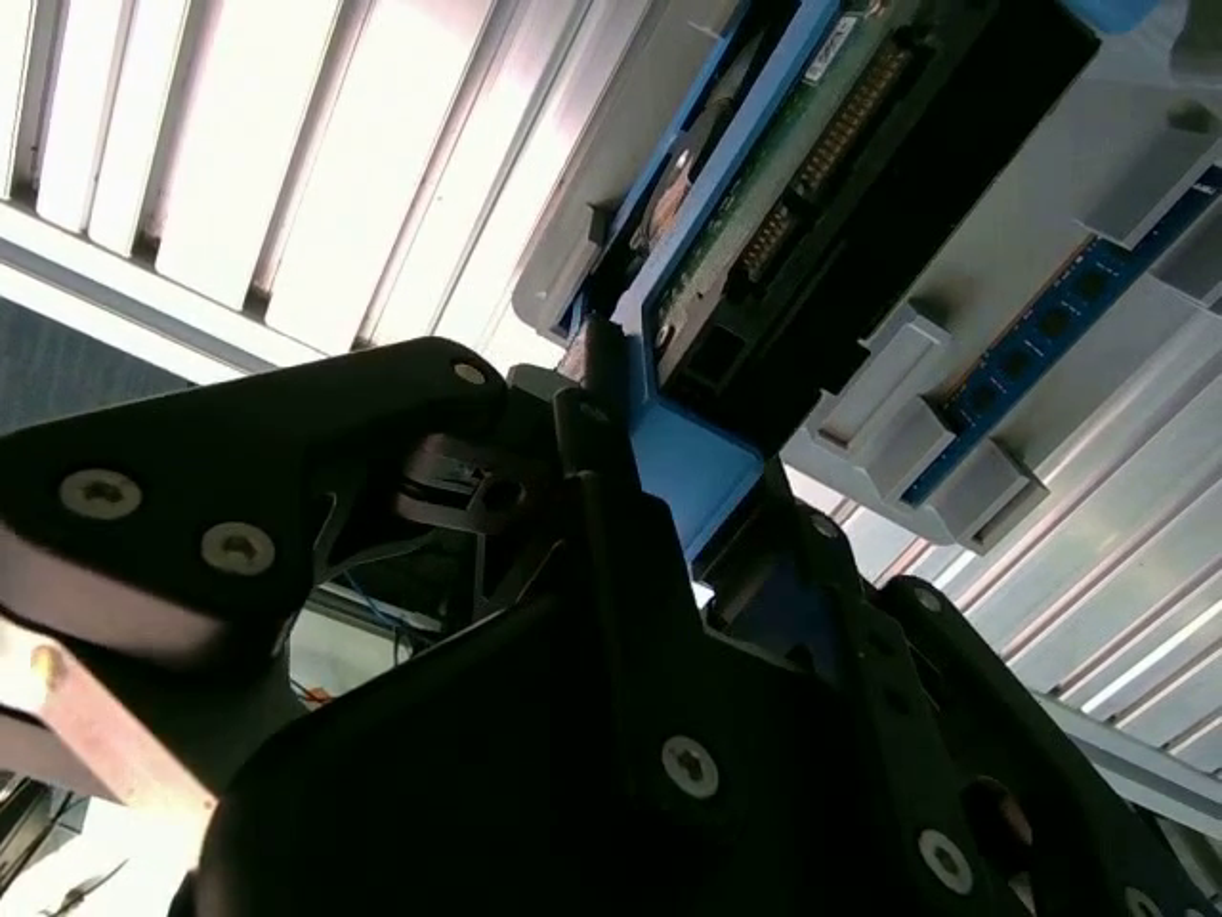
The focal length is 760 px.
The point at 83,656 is 21 centimeters above the table.
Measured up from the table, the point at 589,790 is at 22 centimeters.
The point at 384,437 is 18 centimeters above the table.
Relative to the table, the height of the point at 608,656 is 21 centimeters.
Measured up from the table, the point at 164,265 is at 0 centimeters.
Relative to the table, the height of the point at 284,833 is 23 centimeters.
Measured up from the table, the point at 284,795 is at 22 centimeters.
